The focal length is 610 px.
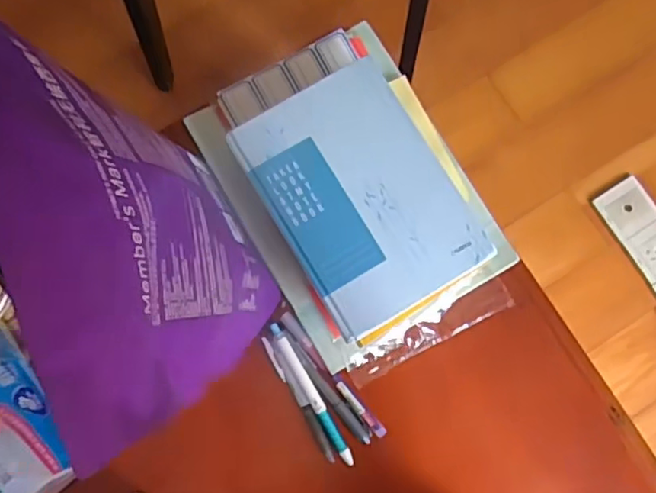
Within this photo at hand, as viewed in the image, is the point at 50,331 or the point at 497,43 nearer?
the point at 50,331

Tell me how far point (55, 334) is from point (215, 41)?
0.98 meters

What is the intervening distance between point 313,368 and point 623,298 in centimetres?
73.4

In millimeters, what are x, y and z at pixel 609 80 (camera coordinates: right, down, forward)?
(563, -332, 1199)

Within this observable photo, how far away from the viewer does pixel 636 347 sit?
1050 mm

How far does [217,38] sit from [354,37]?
23.24 inches

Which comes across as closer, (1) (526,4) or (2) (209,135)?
(2) (209,135)

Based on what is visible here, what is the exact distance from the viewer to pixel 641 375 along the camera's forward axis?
104.2 cm

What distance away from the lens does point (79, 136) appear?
12.74 inches

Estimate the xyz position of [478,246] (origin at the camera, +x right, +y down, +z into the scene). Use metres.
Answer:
(0.133, 0.000, 0.531)

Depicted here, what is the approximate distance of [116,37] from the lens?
1.36 meters

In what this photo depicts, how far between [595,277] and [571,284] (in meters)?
0.04

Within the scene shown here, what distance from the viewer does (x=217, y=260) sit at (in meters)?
0.44

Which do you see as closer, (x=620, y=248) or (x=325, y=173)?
(x=325, y=173)

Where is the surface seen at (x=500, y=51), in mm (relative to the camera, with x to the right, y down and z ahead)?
(335, -378, 1172)

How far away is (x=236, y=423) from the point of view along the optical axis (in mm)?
565

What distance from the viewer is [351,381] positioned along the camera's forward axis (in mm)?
565

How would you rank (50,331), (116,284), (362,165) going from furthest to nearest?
(362,165) > (116,284) > (50,331)

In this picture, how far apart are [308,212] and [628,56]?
3.161ft

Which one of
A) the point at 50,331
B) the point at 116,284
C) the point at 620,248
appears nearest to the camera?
the point at 50,331

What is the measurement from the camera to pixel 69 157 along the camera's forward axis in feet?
1.00

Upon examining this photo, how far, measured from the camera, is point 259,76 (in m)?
0.61

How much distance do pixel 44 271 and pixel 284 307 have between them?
33.4 centimetres
